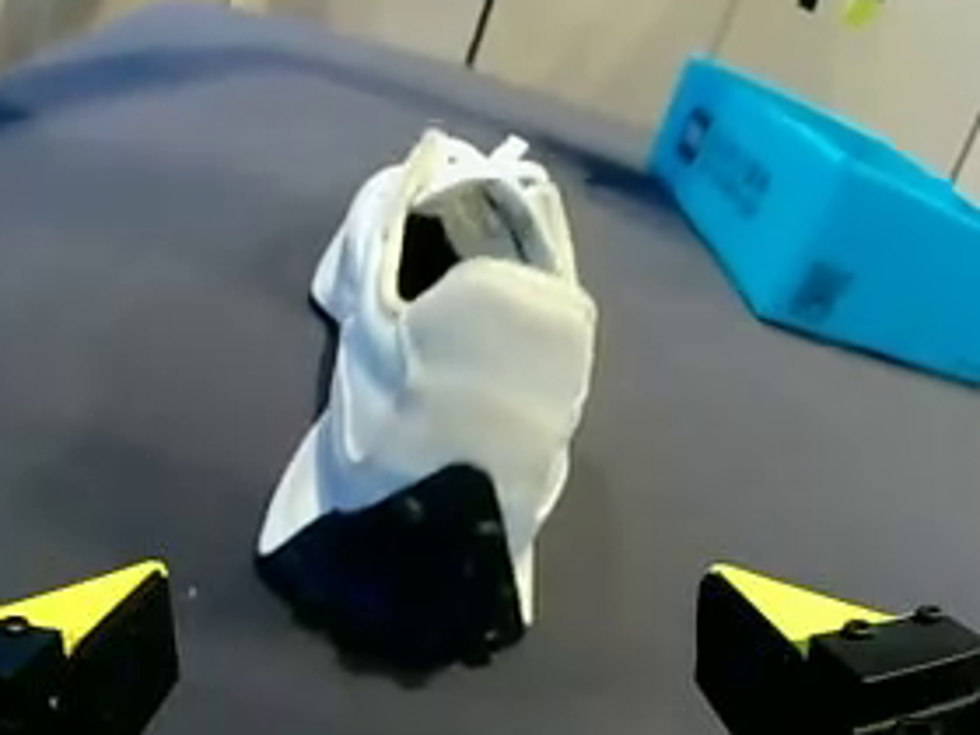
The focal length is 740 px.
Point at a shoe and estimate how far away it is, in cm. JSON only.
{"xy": [418, 491], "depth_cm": 17.9}
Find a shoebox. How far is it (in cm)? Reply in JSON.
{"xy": [848, 246], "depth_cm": 49.6}
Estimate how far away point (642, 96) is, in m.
1.877
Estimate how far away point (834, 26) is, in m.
1.706
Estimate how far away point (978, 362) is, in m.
0.559
